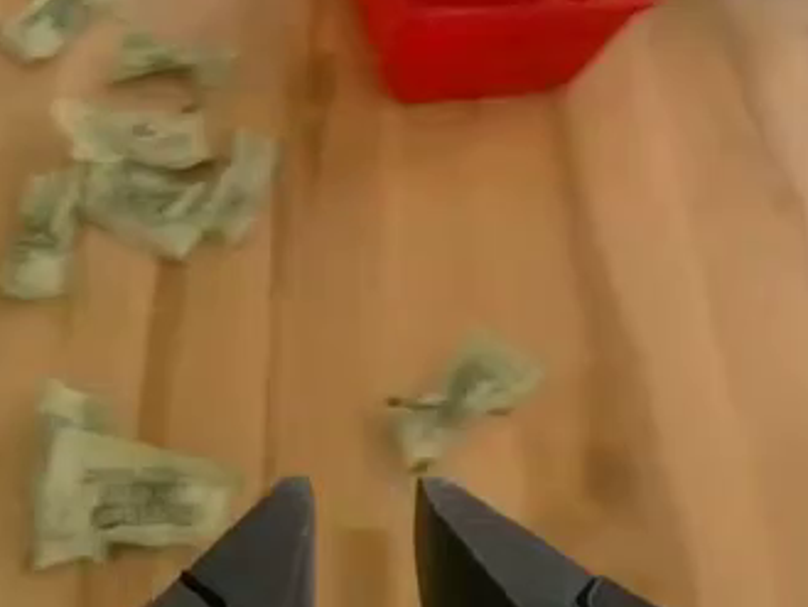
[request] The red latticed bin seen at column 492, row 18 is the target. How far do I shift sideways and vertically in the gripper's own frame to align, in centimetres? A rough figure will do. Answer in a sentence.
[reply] Move 6 cm to the right and 8 cm up.
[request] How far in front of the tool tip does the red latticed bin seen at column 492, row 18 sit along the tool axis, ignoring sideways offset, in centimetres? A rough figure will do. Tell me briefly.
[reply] 23 cm or so.
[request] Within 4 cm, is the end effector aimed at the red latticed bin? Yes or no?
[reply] no
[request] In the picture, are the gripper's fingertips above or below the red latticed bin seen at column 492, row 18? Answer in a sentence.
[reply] In the picture, the gripper's fingertips are below the red latticed bin seen at column 492, row 18.
